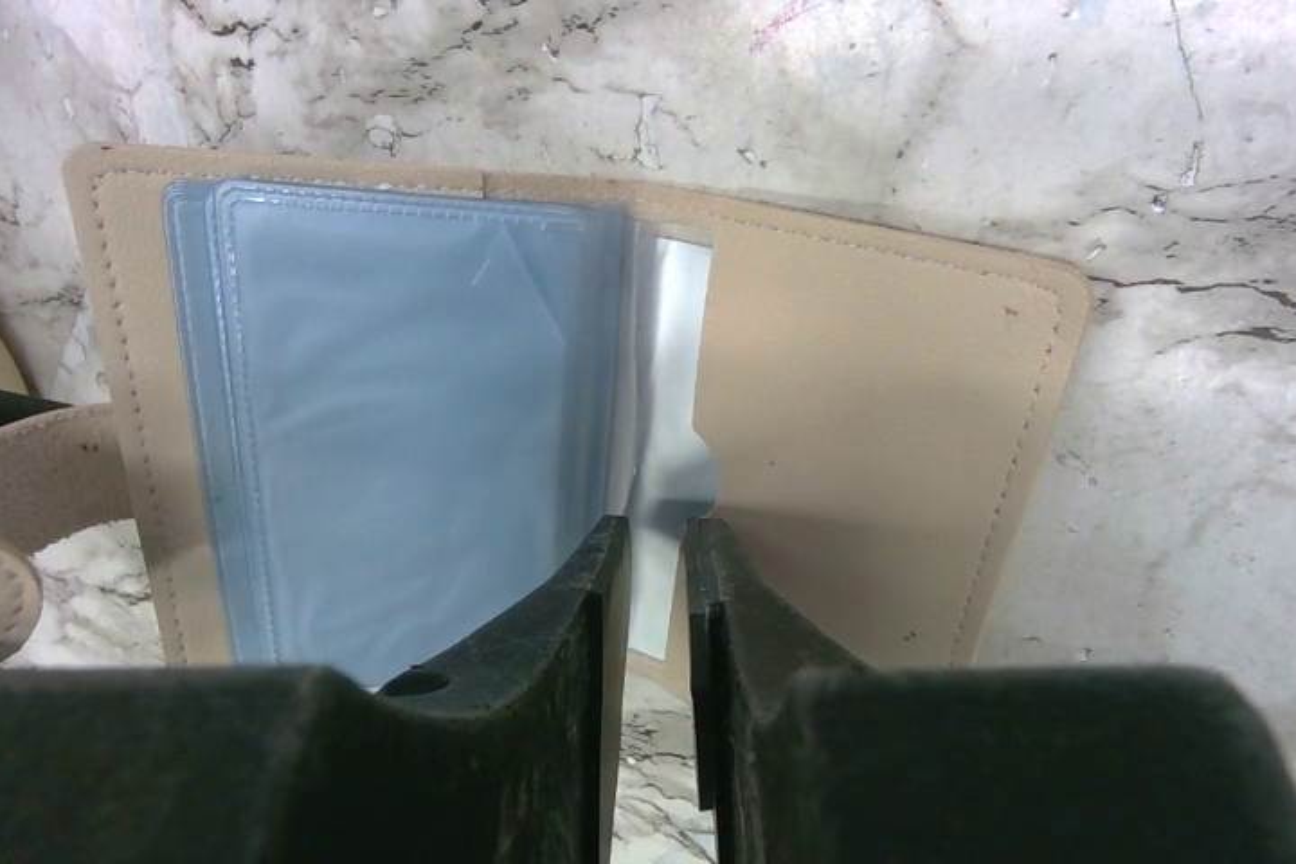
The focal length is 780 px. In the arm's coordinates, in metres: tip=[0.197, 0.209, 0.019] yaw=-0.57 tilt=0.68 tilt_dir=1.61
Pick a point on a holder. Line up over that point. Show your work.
Holder: at (866, 416)
Where the gripper would land: (676, 519)
Offset right in the picture ≈ 0.036 m
Offset up in the picture ≈ 0.025 m
Picture right, in the arm's axes = (cos(yaw), sin(yaw)) = (cos(-0.57), sin(-0.57)) = (0.842, -0.540)
Picture up, in the arm's axes = (-sin(yaw), cos(yaw)) = (0.540, 0.842)
Move = offset right × picture right + offset up × picture up = 0.036 × (0.842, -0.540) + 0.025 × (0.540, 0.842) = (0.044, 0.002) m
Target = tip + move = (0.197, 0.209) + (0.044, 0.002) = (0.241, 0.211) m
Distance to move = √(0.044² + 0.002²) = 0.044 m
Lined up before the move (within 0.02 m)? 0.044 ≥ 0.02, so no
